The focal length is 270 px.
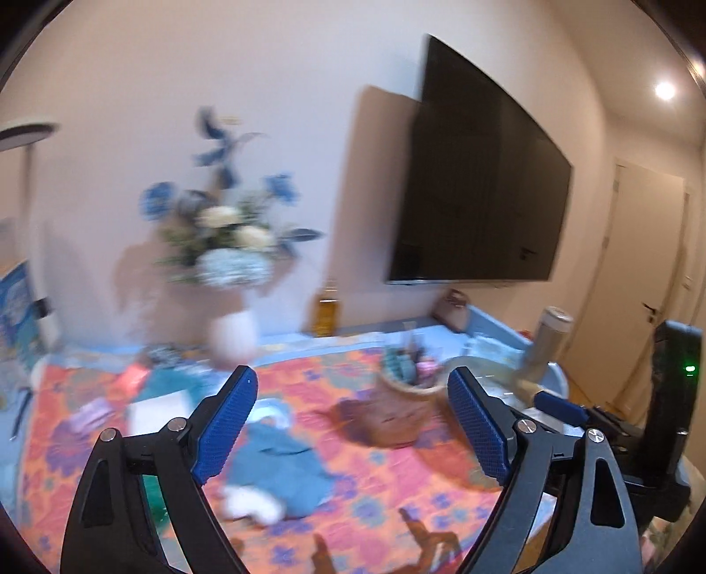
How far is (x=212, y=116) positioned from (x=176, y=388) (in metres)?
0.393

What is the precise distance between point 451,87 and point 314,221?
41.5 centimetres

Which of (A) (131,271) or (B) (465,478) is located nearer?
(B) (465,478)

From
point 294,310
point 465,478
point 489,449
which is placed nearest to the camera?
point 489,449

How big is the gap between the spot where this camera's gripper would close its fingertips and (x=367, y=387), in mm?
363

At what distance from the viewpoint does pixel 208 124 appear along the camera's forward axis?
0.938ft

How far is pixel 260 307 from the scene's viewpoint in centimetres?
54.3

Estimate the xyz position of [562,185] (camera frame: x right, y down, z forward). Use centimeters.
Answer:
(84.4, -43.5, 76.8)

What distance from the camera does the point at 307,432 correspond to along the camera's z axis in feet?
1.170

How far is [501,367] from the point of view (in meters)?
0.488

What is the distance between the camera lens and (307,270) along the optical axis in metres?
0.559

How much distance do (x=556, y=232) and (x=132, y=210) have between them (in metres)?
1.335

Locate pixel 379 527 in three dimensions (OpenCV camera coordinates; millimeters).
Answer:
(34, 274, 230)

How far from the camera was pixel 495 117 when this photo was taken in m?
0.490

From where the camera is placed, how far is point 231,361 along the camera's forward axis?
0.411 metres

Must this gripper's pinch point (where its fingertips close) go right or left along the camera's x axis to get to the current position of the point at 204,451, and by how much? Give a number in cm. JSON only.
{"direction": "left", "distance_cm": 4.2}

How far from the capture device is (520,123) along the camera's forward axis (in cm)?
53.5

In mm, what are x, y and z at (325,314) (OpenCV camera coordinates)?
(-54, 43, 595)

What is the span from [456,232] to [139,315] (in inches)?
27.62

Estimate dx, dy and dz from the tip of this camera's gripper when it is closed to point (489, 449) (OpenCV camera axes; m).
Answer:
(0.044, 0.014, -0.063)

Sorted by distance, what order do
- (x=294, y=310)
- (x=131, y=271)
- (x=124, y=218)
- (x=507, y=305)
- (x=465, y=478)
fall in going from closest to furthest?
(x=465, y=478) < (x=124, y=218) < (x=131, y=271) < (x=294, y=310) < (x=507, y=305)

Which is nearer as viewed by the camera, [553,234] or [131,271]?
[131,271]

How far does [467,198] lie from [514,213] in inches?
9.47

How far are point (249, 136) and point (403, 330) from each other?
57.9cm

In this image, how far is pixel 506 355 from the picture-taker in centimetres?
53.7

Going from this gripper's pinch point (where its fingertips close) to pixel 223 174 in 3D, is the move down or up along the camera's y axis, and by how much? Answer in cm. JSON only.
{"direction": "up", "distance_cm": 23.7}
